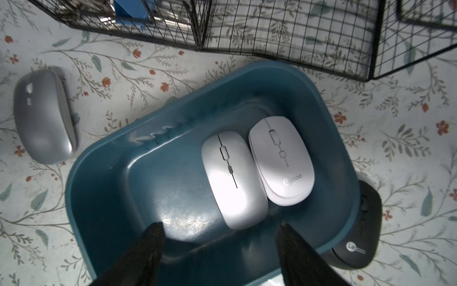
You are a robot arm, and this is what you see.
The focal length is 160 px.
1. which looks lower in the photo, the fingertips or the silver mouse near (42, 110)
The fingertips.
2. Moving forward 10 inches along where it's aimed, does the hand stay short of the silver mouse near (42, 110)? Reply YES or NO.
NO.
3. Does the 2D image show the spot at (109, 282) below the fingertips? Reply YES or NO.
YES.
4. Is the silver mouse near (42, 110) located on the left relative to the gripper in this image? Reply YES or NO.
YES.
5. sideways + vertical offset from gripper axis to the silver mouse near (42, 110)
Left 8.7 inches / up 1.2 inches.
